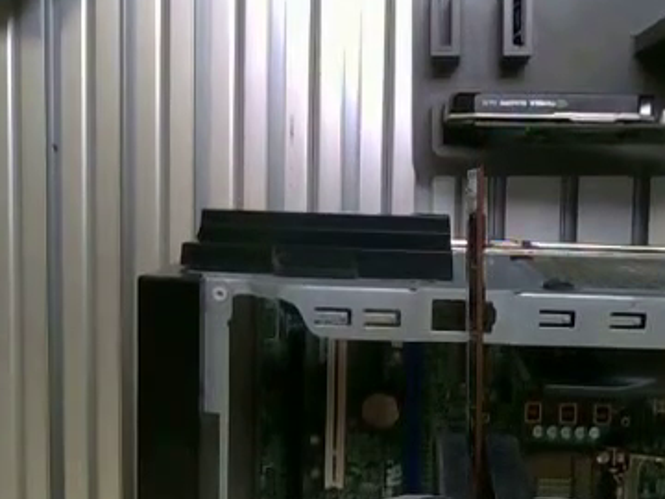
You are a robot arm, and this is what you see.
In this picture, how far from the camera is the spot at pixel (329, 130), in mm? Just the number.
389
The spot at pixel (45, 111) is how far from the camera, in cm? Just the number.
40.5
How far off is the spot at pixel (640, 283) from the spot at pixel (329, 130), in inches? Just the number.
7.7
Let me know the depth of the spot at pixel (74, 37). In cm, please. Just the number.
39.9
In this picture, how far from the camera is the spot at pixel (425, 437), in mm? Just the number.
383
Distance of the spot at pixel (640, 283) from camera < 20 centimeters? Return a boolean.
false
